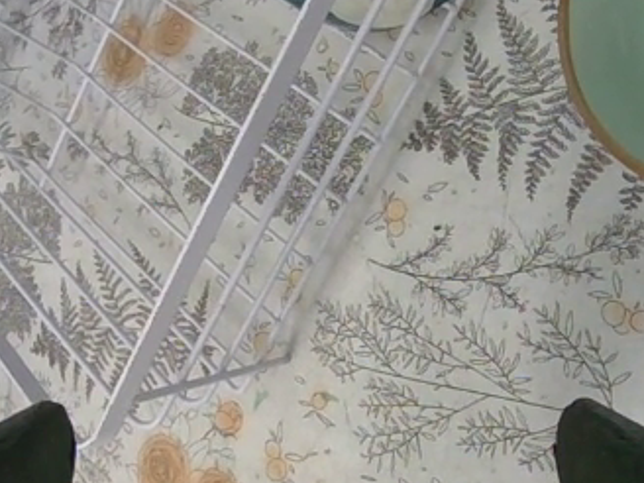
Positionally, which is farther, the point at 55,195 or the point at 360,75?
the point at 55,195

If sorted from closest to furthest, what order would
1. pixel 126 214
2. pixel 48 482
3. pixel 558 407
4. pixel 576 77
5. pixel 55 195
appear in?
1. pixel 48 482
2. pixel 576 77
3. pixel 558 407
4. pixel 126 214
5. pixel 55 195

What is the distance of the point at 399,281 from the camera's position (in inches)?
14.50

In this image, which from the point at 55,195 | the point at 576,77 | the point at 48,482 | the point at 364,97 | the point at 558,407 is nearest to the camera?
the point at 48,482

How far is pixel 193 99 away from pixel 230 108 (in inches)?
1.18

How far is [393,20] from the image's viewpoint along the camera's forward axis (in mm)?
364

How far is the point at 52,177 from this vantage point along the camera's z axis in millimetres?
526

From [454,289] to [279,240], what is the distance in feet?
0.322

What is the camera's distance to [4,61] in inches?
22.56

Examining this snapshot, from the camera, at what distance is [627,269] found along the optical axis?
30.9 cm

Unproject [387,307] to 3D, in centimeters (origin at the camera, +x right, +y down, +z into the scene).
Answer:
(2.9, 2.9, 37.1)

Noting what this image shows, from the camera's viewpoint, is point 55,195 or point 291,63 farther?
point 55,195

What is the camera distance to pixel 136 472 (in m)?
0.458

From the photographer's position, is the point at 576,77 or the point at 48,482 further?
the point at 576,77

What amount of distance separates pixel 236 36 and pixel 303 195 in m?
0.097

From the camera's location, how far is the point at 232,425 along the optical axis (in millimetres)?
418

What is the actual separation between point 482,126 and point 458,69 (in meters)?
0.028

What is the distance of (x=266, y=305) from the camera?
0.413 meters

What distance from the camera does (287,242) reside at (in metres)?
0.385

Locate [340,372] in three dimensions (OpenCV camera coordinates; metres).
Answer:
(0.008, 0.059, 0.381)

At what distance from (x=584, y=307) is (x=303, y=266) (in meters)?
0.136

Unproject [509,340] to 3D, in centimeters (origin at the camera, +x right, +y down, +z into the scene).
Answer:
(7.4, 3.9, 33.4)

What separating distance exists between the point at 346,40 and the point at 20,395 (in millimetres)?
305
